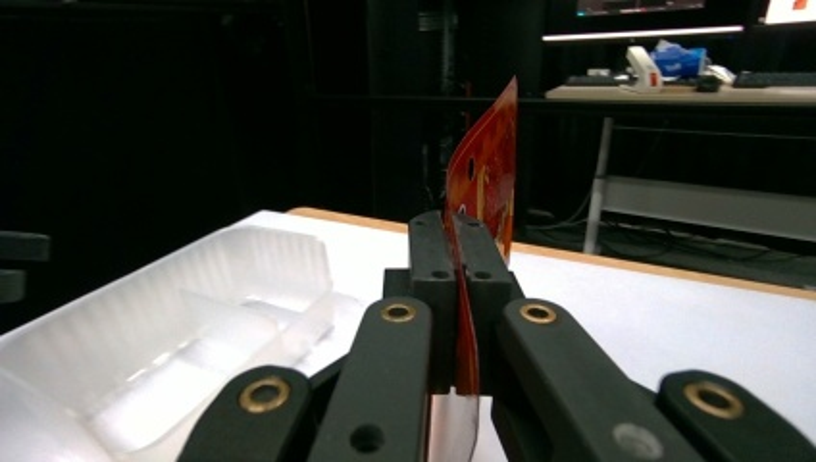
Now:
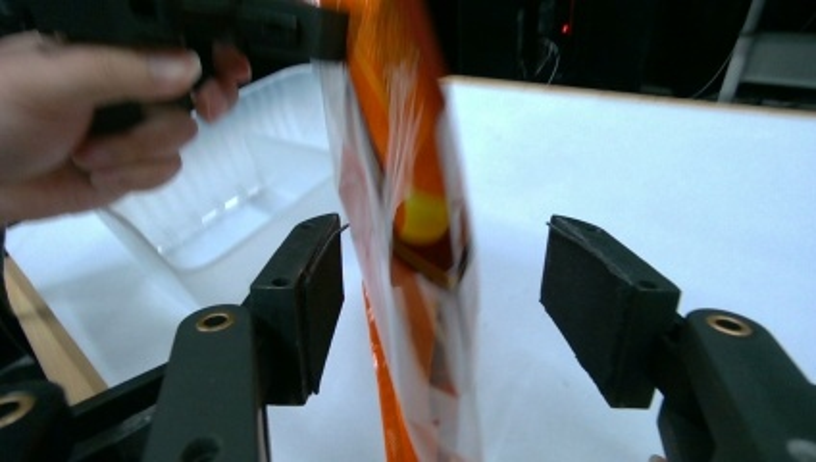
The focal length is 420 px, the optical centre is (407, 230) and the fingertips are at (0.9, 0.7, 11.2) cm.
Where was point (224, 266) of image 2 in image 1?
[169, 445]
